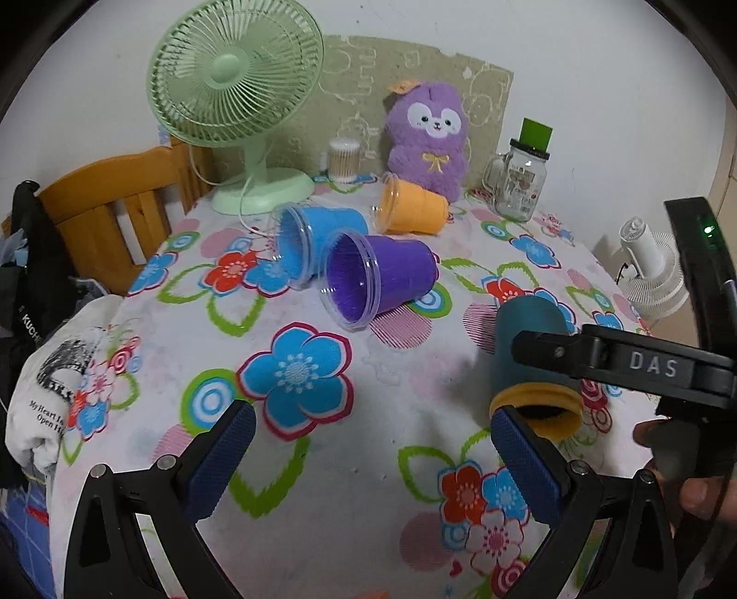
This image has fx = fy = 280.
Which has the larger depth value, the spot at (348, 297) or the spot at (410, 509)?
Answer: the spot at (348, 297)
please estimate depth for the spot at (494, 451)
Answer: around 16.6 cm
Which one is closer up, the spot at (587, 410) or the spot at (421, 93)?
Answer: the spot at (587, 410)
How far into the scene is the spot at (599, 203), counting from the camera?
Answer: around 54.4 cm
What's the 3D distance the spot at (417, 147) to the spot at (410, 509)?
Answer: around 45.7 cm
